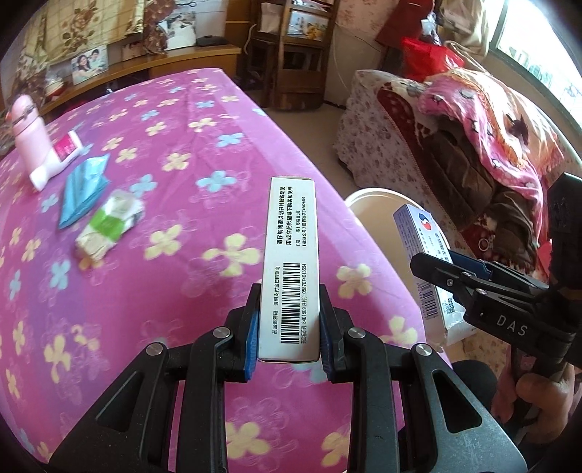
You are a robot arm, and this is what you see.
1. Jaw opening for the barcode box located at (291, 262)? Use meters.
Something like 0.027 meters.
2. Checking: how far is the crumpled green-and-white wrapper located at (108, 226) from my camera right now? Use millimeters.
Close to 168 millimeters.
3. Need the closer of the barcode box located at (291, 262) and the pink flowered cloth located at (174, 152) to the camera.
Closer: the barcode box
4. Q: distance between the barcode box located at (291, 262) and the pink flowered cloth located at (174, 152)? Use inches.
10.2 inches or so.
